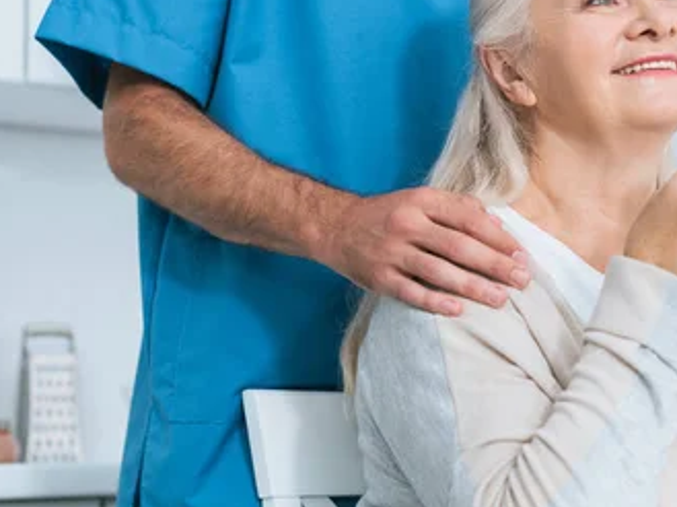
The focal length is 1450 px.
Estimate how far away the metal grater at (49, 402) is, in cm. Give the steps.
Opposite edges: (46, 325), (50, 462)
True size ≈ 21.1 cm
Size in the image = sqrt((50 - 46)^2 + (462 - 325)^2) = 137 px
Distance = focal length * true size / size in the image = 1450 * 21.1 / 137 = 223.3 cm
